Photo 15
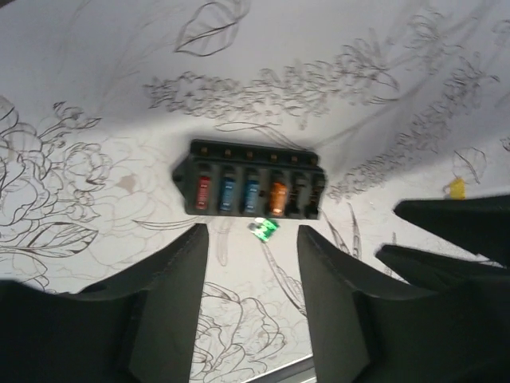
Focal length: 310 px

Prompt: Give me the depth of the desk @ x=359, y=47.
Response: The depth is 217 mm.

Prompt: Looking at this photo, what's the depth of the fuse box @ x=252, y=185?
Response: It's 211 mm away.

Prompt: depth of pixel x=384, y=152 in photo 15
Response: It's roughly 252 mm from the lens.

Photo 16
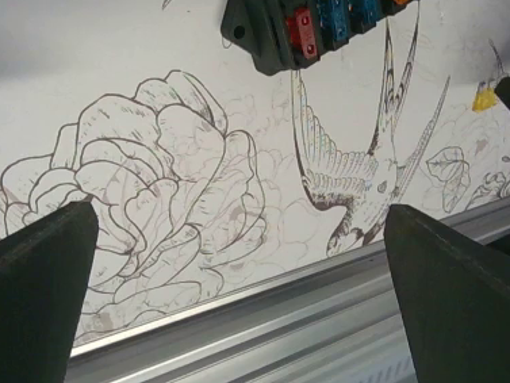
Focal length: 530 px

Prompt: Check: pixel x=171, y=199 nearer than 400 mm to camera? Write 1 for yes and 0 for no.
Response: 1

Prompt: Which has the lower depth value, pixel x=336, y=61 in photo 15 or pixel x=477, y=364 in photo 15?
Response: The closer one is pixel x=477, y=364 in photo 15.

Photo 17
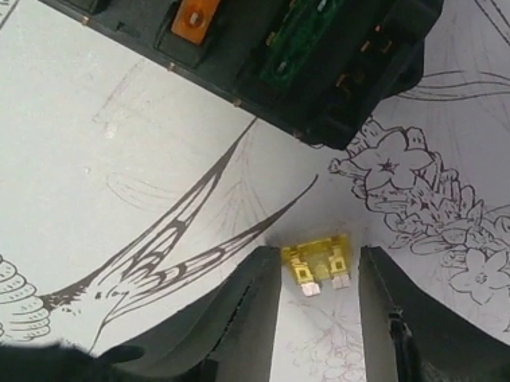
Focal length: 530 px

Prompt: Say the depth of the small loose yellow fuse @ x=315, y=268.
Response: Approximately 151 mm.

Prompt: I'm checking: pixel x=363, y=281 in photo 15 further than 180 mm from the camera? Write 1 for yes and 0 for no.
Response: 0

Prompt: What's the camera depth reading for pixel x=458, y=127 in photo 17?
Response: The depth is 130 mm.

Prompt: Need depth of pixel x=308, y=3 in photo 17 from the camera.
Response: Estimated at 82 mm.

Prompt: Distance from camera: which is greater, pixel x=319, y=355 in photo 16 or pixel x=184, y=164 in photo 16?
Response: pixel x=319, y=355 in photo 16

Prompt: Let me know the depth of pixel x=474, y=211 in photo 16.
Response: Depth: 408 mm.

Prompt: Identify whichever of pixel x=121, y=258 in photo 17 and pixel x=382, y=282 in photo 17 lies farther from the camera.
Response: Pixel x=121, y=258 in photo 17 lies farther out.

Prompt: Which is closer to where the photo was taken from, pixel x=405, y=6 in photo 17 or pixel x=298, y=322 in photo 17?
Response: Pixel x=405, y=6 in photo 17 is nearer the lens.

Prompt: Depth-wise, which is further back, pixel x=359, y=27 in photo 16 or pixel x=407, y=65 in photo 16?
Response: Pixel x=407, y=65 in photo 16, it's more distant.

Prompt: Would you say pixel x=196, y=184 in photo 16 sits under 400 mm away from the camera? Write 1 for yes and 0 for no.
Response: 1

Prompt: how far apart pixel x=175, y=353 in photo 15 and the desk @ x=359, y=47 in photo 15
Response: Around 217 mm.

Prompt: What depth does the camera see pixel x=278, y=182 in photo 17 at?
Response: The depth is 140 mm.

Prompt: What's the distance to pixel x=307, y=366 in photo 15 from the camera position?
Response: Close to 325 mm.

